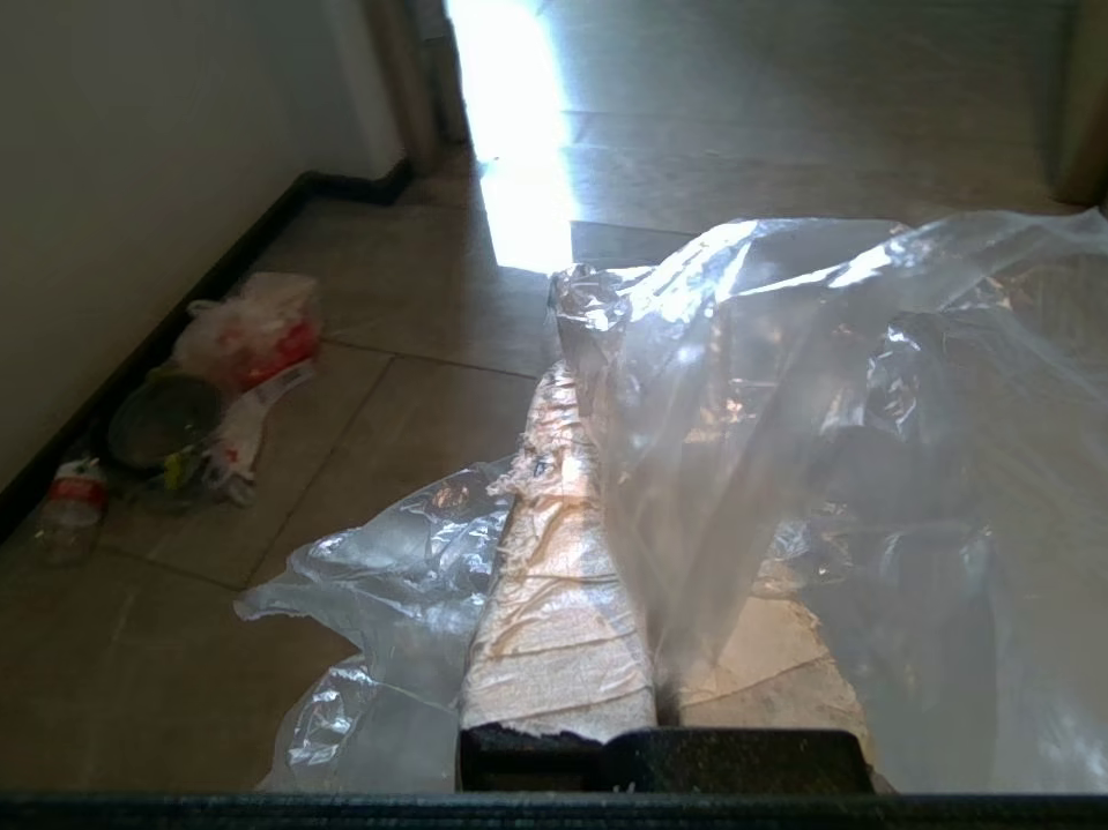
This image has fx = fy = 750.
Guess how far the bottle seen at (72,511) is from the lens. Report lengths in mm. 938
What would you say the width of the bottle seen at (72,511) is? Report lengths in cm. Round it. 7
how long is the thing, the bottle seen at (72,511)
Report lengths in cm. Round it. 15
